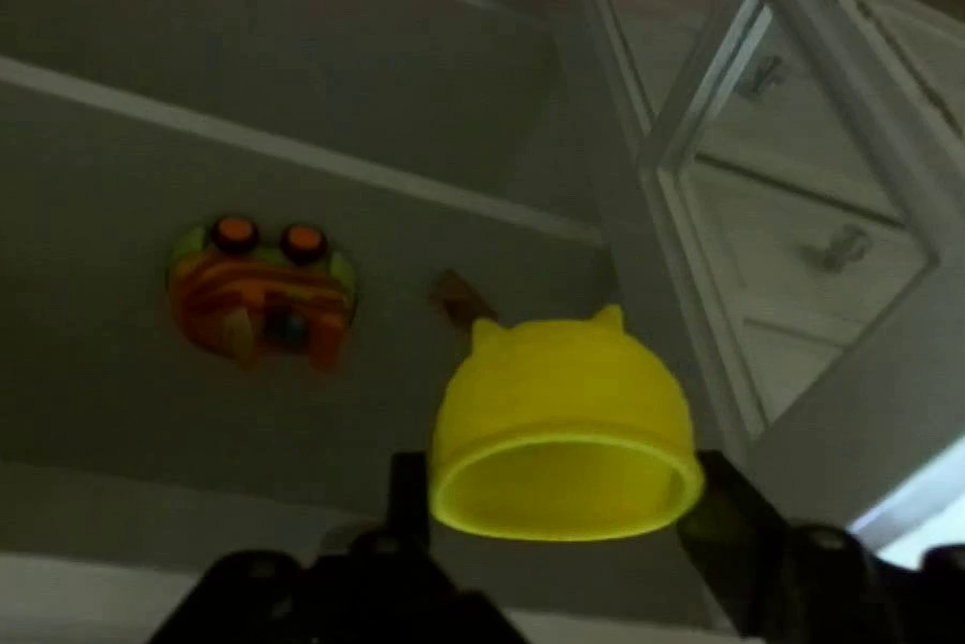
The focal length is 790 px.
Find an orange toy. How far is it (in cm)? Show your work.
Pixel: (261, 297)
Opposite edges: (167, 281), (354, 305)
Apparent size = √((354 − 167)² + (305 − 281)²) = 189 px
Actual size ≈ 11.9 cm
Distance = focal length × actual size / apparent size = 790 × 11.9 / 189 = 49.7 cm
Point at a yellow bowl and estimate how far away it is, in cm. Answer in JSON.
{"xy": [520, 466], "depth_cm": 18.2}
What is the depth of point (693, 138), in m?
0.427
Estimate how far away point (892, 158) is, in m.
0.261
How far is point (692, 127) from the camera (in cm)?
42.6
